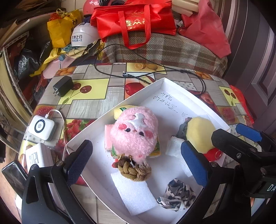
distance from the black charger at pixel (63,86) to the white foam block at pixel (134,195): 339 mm.
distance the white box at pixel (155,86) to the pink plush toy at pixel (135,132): 192 mm.
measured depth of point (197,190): 147 mm.
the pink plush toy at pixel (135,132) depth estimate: 121 mm.
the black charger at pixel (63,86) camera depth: 267 mm.
